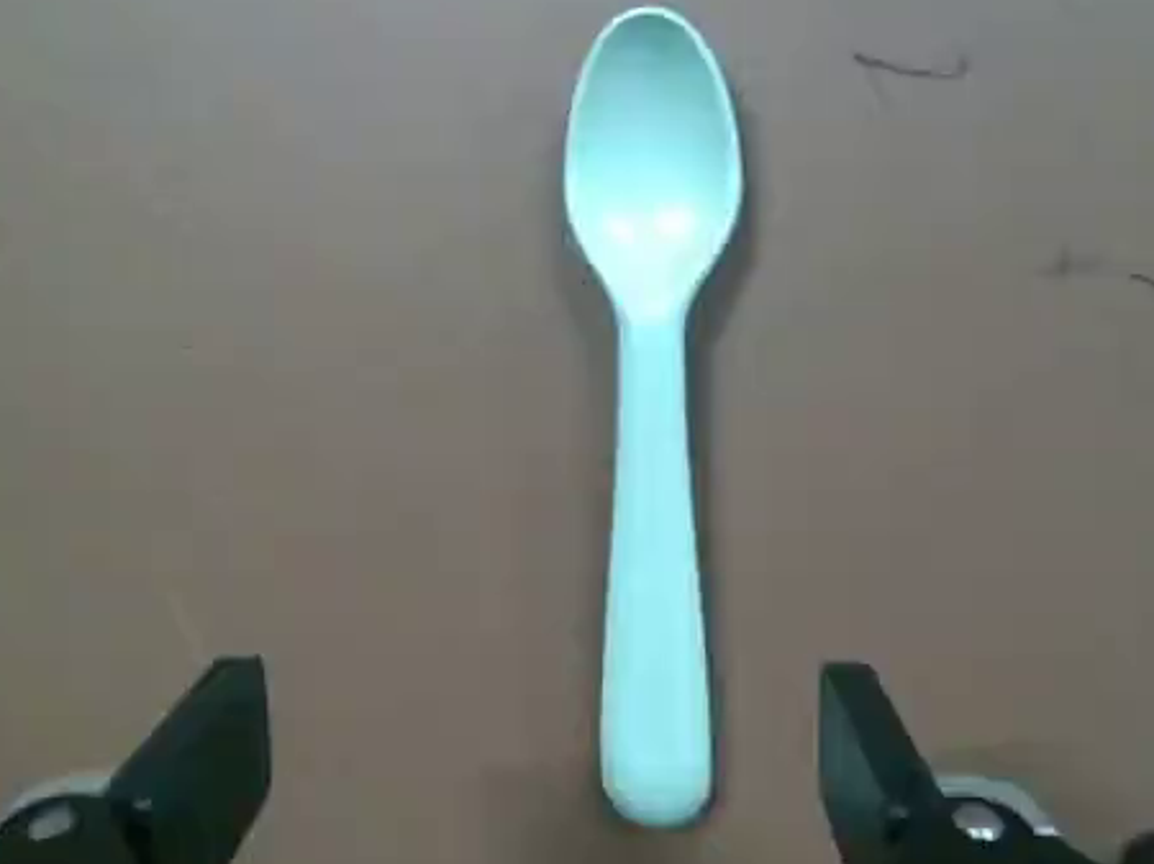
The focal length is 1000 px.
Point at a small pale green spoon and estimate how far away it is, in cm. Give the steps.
Pixel: (652, 406)
Opposite edges: (653, 8), (653, 826)
Size in the image = 826 − 8 = 818 px
Physical size ≈ 15.3 cm
Distance = focal length × physical size / size in the image = 1000 × 15.3 / 818 = 18.7 cm
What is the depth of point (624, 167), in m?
0.184
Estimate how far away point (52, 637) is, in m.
0.216
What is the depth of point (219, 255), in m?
0.204
